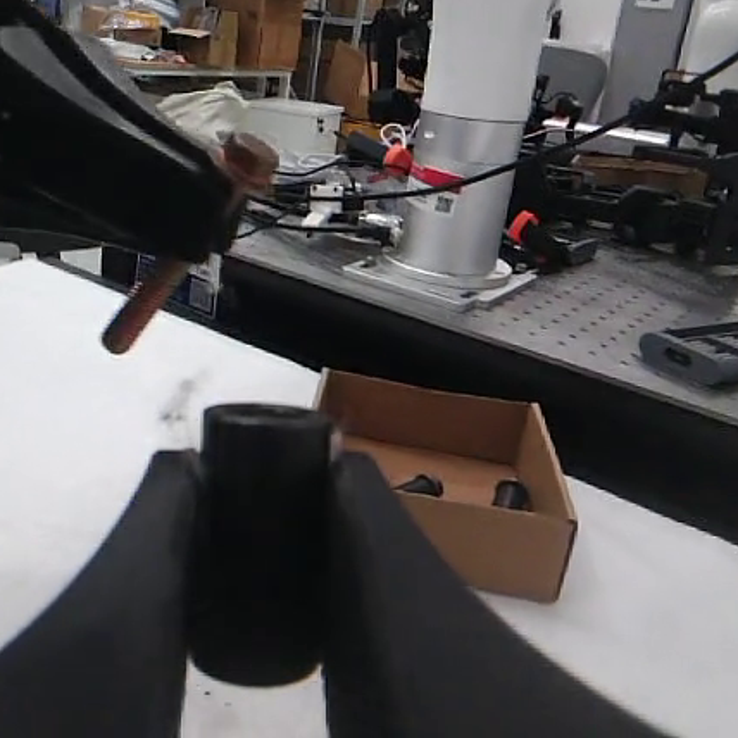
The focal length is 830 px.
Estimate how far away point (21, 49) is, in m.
0.204
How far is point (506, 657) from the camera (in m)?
0.070
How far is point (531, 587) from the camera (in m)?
0.457
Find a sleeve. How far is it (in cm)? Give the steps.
Position in the image: (261, 566)
Endpoints: (251, 687), (268, 405)
Apparent span = sqrt((268 - 251)**2 + (687 - 405)**2) = 283 px
True span ~ 3.6 cm
Depth = focal length * true span / apparent span = 830 * 3.6 / 283 = 10.6 cm
